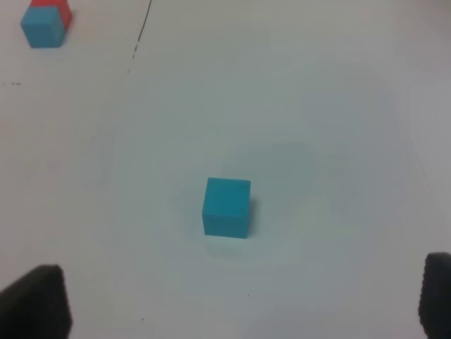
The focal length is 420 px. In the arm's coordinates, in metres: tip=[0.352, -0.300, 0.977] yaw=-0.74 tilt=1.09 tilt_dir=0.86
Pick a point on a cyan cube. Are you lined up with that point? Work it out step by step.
Cyan cube: at (227, 207)
Going straight down, the gripper lands: below the picture
Error right in the picture ≈ -0.014 m
Error up in the picture ≈ 0.175 m
Picture right, in the arm's axes = (cos(yaw), sin(yaw)) = (cos(-0.74), sin(-0.74)) = (0.738, -0.674)
Picture up, in the arm's axes = (-sin(yaw), cos(yaw)) = (0.674, 0.738)
Move = error right · picture right + error up · picture up = -0.014 · (0.738, -0.674) + 0.175 · (0.674, 0.738) = (0.108, 0.139) m
Target = tip + move = (0.352, -0.300) + (0.108, 0.139) = (0.460, -0.161) m
Length of the move = √(0.108² + 0.139²) = 0.176 m
Lined up (within 0.02 m)? 0.176 ≥ 0.02, so no
